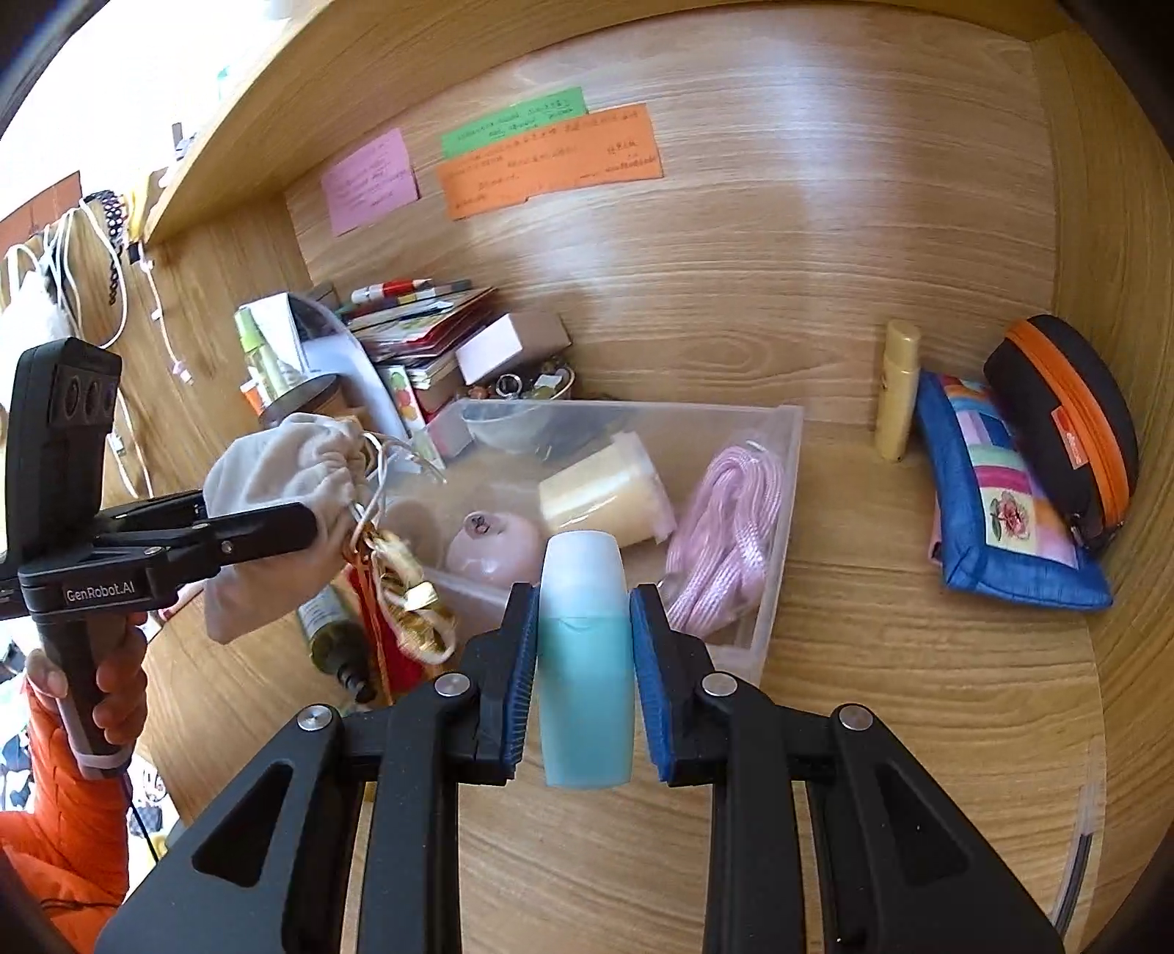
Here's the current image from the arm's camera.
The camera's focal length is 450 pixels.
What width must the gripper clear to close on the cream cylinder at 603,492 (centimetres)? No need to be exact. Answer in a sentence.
Measured across, the cream cylinder at 603,492 comes to 7 centimetres.
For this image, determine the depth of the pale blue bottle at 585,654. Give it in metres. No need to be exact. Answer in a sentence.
The estimated depth of the pale blue bottle at 585,654 from the camera is 0.10 metres.
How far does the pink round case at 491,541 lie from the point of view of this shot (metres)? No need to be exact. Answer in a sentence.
The pink round case at 491,541 sits 0.25 metres from the camera.
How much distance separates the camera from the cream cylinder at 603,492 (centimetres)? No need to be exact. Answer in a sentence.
Seen from the camera, the cream cylinder at 603,492 lies at a depth of 24 centimetres.
